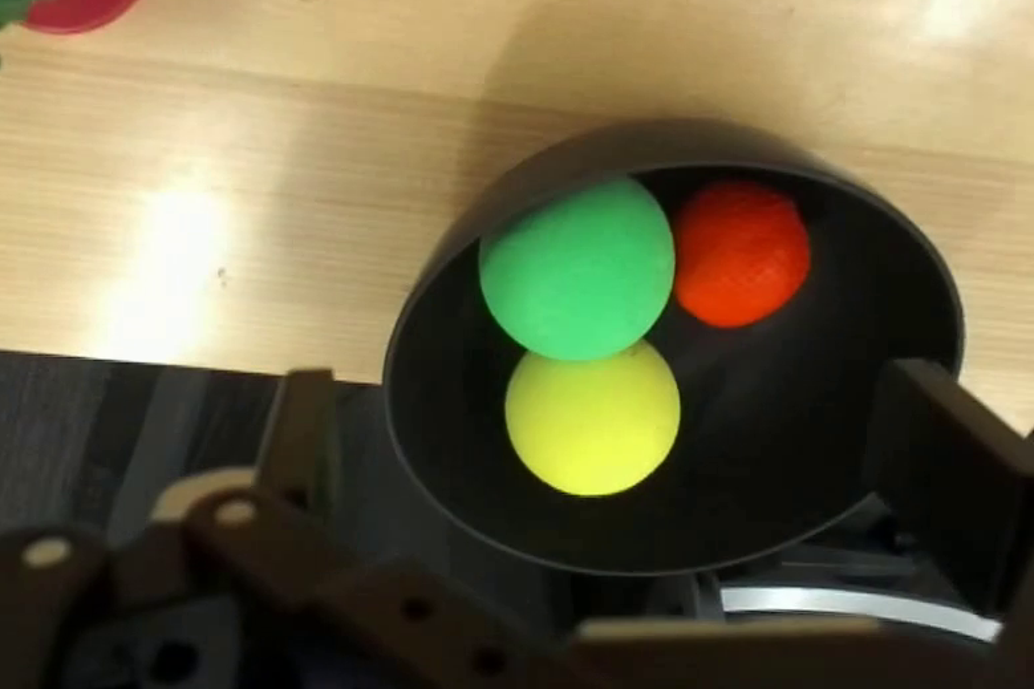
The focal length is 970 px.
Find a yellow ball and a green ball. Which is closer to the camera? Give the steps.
Yellow ball: pixel (592, 421), depth ≈ 30.8 cm
Green ball: pixel (580, 268), depth ≈ 26.4 cm
Compare the depths: 26.4 < 30.8
Answer: green ball
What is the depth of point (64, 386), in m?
1.549
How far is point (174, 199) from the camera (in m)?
0.324
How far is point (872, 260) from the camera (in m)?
0.296
